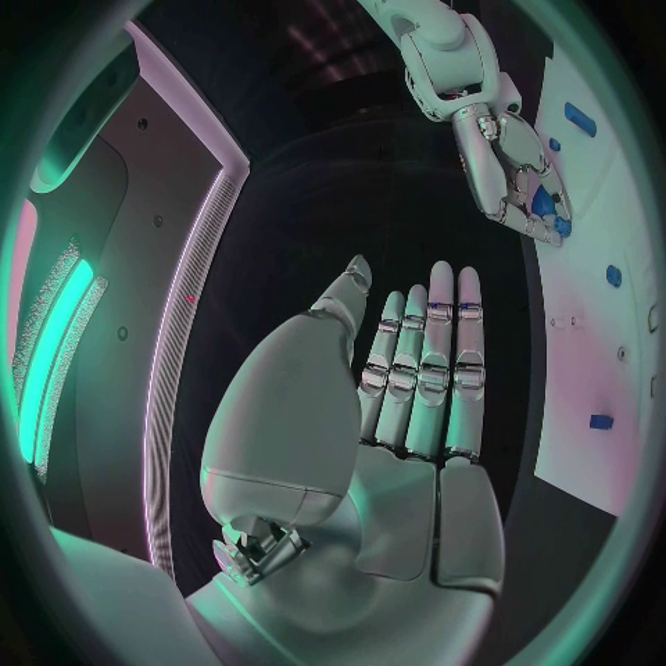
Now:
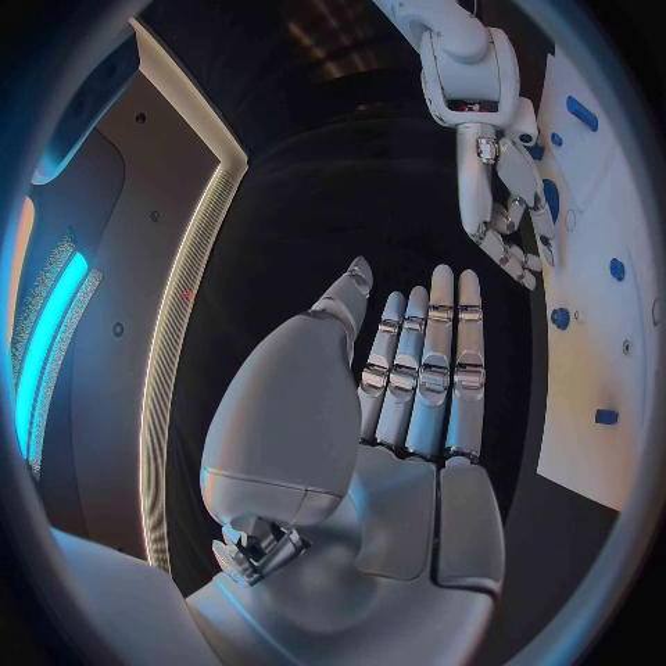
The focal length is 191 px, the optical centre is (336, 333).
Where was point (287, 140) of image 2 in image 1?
[289, 144]
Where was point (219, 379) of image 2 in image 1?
[223, 382]
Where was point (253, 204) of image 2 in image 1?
[255, 208]
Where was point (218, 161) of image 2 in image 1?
[220, 166]
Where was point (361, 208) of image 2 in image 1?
[363, 213]
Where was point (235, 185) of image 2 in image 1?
[237, 188]
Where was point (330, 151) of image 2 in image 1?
[332, 156]
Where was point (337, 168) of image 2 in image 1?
[339, 173]
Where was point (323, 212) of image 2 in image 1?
[325, 217]
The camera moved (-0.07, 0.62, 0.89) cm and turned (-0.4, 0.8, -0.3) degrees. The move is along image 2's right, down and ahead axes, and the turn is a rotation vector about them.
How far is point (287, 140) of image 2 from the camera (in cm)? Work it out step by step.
In image 1: (289, 144)
Lens distortion: too large to triangulate
Estimated depth ≈ 98.3 cm
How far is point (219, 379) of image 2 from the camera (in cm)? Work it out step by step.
In image 1: (223, 382)
Lens distortion: too large to triangulate
Estimated depth ≈ 77.3 cm
